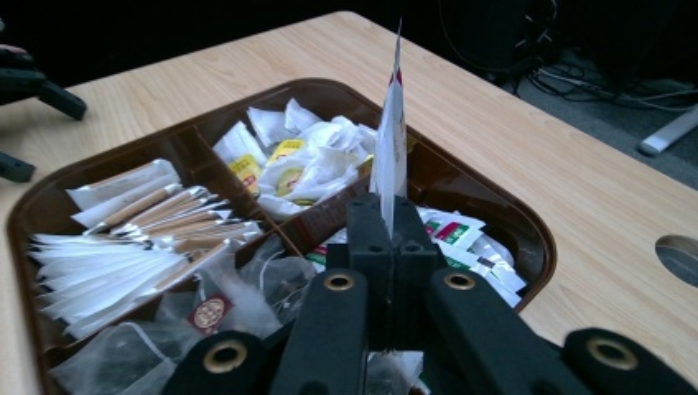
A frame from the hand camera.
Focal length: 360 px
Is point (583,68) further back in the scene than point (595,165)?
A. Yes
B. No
A.

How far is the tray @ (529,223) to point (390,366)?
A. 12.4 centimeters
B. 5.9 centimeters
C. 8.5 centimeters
A.

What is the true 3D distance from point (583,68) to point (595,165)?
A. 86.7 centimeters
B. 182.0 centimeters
B.

